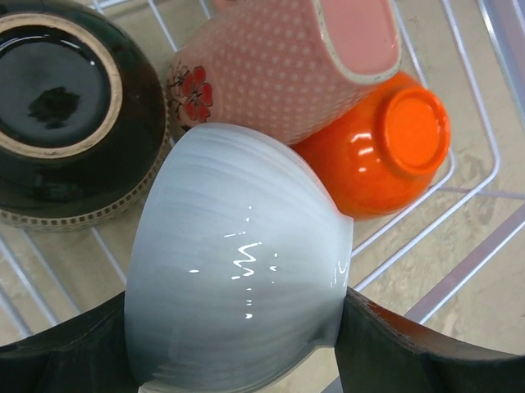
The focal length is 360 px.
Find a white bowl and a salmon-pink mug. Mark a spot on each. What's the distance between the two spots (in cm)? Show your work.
White bowl: pixel (239, 268), depth ≈ 10.2 cm
Salmon-pink mug: pixel (282, 60), depth ≈ 13.6 cm
Gap across the image ≈ 7.5 cm
Depth gap = 13.6 - 10.2 = 3.4 cm
Total distance = sqrt(gap across the image^2 + depth gap^2) = sqrt(7.5^2 + 3.4^2) = 8.2 cm
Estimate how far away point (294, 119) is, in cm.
15.5
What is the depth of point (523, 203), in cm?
38.2
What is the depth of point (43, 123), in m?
0.127
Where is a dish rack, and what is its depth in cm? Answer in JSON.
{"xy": [2, 251], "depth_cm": 19.5}
